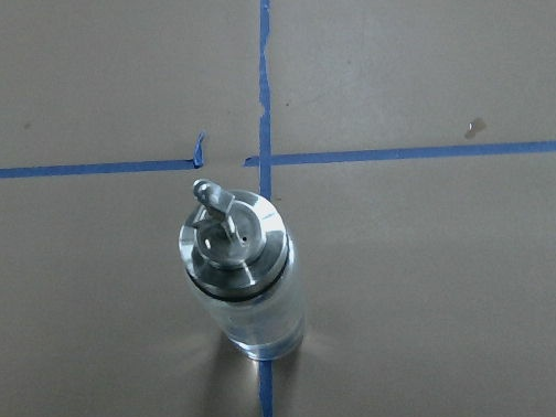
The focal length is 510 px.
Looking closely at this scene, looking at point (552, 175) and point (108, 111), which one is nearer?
point (552, 175)

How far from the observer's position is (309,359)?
1.233ft

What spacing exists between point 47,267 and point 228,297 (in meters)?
0.242

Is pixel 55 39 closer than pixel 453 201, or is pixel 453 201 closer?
pixel 453 201

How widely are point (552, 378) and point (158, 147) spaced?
0.358 meters

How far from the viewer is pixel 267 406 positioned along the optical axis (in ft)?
1.196

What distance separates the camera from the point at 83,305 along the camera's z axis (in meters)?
0.401

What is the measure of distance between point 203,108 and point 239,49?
0.249 ft

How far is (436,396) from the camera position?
14.22 inches

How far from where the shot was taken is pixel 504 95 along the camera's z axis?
45.7cm

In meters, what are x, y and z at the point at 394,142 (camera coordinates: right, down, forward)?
(0.101, -0.057, 0.445)

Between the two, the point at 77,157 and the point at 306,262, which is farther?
the point at 77,157

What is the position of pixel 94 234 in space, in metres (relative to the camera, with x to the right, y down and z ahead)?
(-0.154, 0.022, 0.425)

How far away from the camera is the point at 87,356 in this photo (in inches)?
15.15

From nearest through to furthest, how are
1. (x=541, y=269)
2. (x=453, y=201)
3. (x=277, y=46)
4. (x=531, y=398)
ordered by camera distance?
(x=531, y=398), (x=541, y=269), (x=453, y=201), (x=277, y=46)

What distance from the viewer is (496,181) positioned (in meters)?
0.425

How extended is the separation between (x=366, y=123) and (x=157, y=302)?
23.6cm

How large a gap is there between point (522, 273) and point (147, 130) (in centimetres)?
33.6

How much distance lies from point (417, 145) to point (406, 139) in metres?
0.010

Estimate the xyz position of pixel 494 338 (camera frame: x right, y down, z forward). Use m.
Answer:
(0.156, 0.093, 0.375)

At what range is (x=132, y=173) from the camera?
1.464 ft

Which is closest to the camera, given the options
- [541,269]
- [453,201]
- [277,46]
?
[541,269]

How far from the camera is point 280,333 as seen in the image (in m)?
0.319
